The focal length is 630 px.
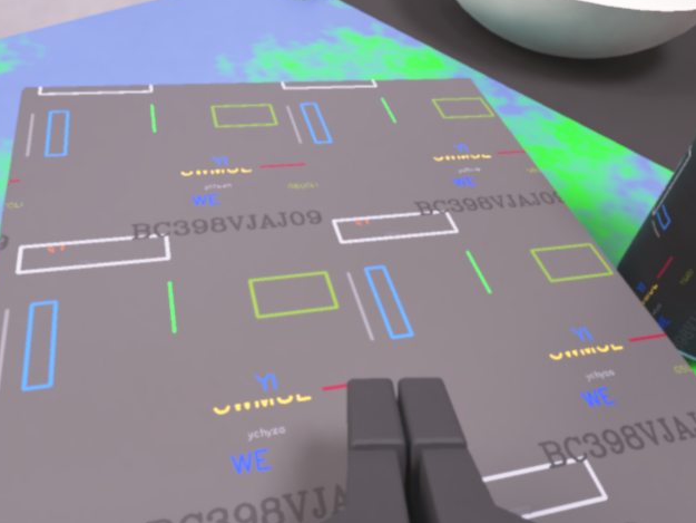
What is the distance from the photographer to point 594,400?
15.2 cm

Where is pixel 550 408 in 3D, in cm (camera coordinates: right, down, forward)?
(4.8, 3.5, 14.8)

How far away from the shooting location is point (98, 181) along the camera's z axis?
0.185m

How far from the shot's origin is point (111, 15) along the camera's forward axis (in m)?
0.311

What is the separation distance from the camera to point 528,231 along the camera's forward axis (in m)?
0.194

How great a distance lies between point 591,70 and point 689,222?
0.618 ft

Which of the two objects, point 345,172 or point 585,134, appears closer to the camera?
point 345,172

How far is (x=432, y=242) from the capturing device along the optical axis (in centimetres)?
18.5

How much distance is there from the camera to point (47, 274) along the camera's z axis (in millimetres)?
157

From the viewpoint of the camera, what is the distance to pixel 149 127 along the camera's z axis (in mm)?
207

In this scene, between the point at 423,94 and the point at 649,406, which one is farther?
the point at 423,94

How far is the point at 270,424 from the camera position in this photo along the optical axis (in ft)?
0.446

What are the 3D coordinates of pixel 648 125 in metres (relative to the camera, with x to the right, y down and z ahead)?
(0.145, -0.066, 0.303)

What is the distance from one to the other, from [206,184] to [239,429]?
84 millimetres

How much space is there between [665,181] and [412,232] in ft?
0.477

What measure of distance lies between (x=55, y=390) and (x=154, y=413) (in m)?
0.022

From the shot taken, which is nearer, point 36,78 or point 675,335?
point 675,335
